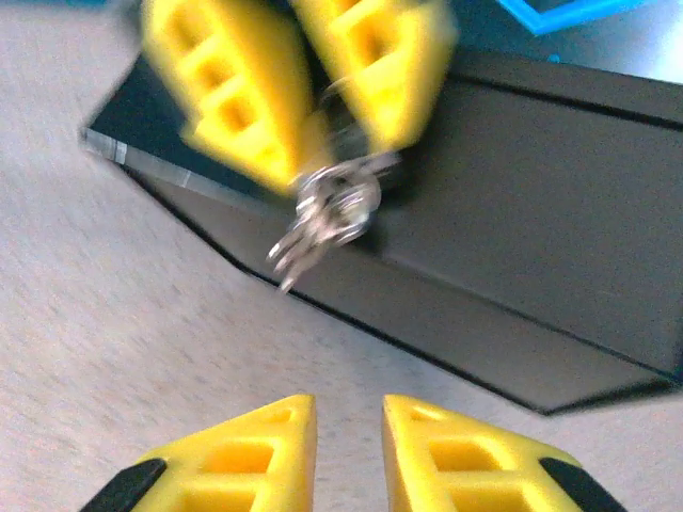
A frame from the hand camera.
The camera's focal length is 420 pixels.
1. Down or up — which way should the gripper shift in the frame to retreat from the key?
[a] up
[b] down
[b]
2. If the gripper wants to line up with the dark flat box @ (x=523, y=245), which way should it move laterally?
[a] right
[b] left
[a]
3. Relative to the padlock, is the dark flat box @ (x=523, y=245) on the left or the right in the image?
[a] left
[b] right
[b]
4. Horizontally in the photo, is the path from the key to the dark flat box @ (x=523, y=245) to the right or to the left?
[a] right
[b] left
[a]
5. with the padlock as reference, is the dark flat box @ (x=523, y=245) up or down in the image
[a] up
[b] down
[b]
